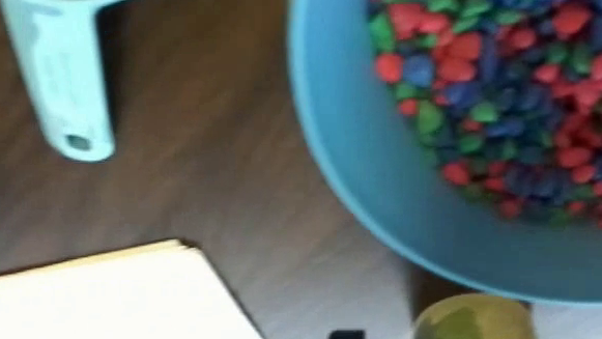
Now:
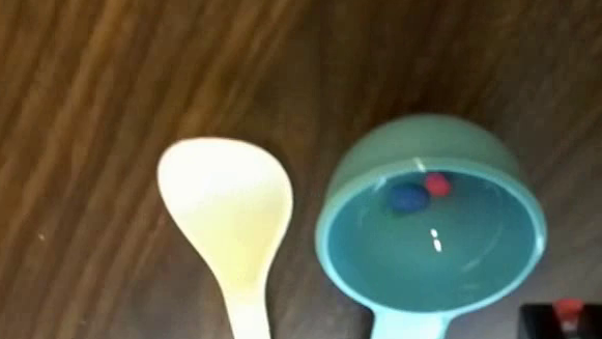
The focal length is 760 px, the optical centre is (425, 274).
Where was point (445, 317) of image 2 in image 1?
[86, 10]
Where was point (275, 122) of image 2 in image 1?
out of view
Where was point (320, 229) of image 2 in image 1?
out of view
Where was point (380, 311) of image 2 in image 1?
out of view
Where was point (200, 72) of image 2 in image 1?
out of view
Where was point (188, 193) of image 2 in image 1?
out of view
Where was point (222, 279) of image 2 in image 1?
out of view
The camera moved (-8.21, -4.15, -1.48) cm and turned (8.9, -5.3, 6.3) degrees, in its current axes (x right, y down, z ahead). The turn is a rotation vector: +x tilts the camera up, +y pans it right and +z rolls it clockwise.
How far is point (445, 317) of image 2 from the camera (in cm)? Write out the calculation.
Same point in image 1: (86, 10)
Lens distortion: small
With the camera's turn undone = (86, 10) rotated by (-8.9, 5.3, -6.3) degrees = (159, 175)
Shift in x = 159 - 445 = -286 px
Pixels from centre = 159 - 425 = -266 px
Depth = (focal length * move right - pixels from centre * move ahead) / shift = (760 * (-8.21) - (-266) * (-1.48)) / (-286) = (-6239.6 - 393.68) / (-286) = -6633.28 / (-286) = 23.2 cm
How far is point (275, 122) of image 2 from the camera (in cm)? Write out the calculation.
Same point in image 1: out of view, so can't triangulate
Depth ≈ 21.6 cm
